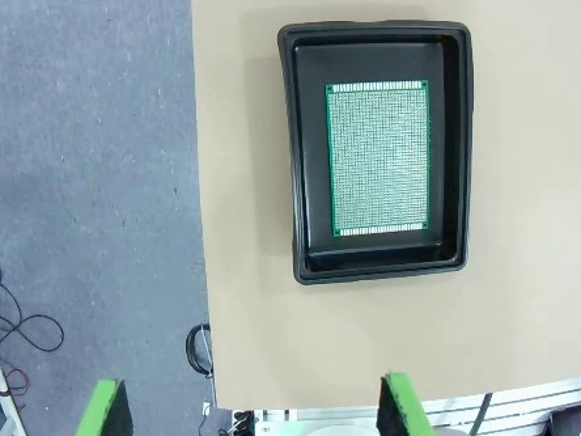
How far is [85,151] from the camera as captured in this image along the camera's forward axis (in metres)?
1.197

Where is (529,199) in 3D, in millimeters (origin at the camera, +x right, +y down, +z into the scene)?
(212, -18, 382)

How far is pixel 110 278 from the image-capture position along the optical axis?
1.320 metres

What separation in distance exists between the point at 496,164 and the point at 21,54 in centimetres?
122.8

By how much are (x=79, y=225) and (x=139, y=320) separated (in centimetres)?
34.6

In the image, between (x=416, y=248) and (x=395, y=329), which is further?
(x=395, y=329)

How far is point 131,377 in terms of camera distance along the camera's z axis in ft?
4.735

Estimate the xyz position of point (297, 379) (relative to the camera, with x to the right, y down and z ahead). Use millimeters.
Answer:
(8, 150, 424)

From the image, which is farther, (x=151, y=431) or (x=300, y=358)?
(x=151, y=431)

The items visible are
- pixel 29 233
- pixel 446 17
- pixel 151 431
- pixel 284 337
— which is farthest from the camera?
pixel 151 431

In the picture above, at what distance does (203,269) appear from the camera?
1.330 meters

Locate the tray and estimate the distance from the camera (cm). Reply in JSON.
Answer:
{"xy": [377, 266], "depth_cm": 36.4}

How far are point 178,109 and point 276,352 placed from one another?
91.1cm

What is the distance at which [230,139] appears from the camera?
0.353m

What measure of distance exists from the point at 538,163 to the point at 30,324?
59.36 inches

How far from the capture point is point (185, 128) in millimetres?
1199

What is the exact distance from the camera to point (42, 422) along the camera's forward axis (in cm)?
149.9

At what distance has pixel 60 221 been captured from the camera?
1255 millimetres
